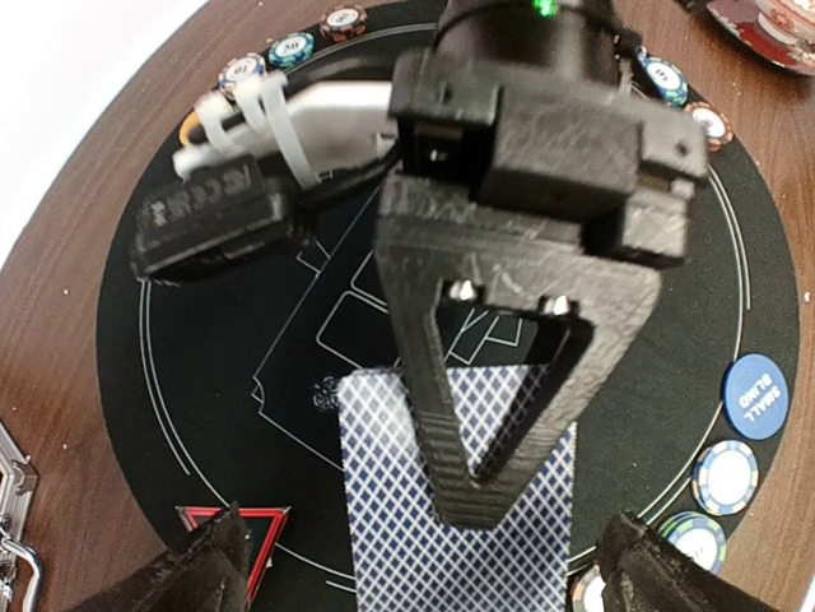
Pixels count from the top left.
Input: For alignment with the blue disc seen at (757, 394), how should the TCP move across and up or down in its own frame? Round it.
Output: Right 19cm / down 3cm
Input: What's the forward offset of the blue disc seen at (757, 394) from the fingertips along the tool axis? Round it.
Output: About 9cm
